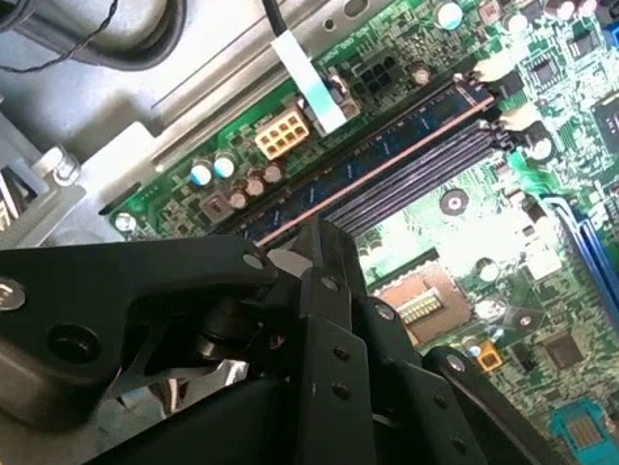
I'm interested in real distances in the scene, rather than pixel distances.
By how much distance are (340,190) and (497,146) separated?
2.61 inches

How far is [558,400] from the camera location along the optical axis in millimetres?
271

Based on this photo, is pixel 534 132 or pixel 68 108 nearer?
pixel 534 132

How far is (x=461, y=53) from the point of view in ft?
0.622

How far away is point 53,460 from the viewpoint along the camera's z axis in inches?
2.45

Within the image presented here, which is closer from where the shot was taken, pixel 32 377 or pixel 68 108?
pixel 32 377

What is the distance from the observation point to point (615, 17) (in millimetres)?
179

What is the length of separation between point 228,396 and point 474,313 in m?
0.186

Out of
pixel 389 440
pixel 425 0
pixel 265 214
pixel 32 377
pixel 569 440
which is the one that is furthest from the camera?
pixel 569 440

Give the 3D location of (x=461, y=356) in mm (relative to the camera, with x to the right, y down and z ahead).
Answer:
(35, 29, 120)

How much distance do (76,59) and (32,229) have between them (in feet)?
0.221

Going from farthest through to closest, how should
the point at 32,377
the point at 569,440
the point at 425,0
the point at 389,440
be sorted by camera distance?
the point at 569,440 → the point at 425,0 → the point at 389,440 → the point at 32,377

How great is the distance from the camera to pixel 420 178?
0.206 meters

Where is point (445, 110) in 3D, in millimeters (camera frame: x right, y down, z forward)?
(45, -40, 172)

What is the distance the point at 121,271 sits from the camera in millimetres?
87

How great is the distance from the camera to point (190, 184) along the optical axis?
0.211 meters

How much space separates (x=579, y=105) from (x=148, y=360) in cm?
18.3

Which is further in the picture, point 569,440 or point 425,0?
point 569,440

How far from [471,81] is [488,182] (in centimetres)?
5.1

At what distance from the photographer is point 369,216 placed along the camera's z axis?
8.37 inches

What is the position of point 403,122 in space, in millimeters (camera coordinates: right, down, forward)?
(34, -39, 187)

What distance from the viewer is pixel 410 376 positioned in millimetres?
93
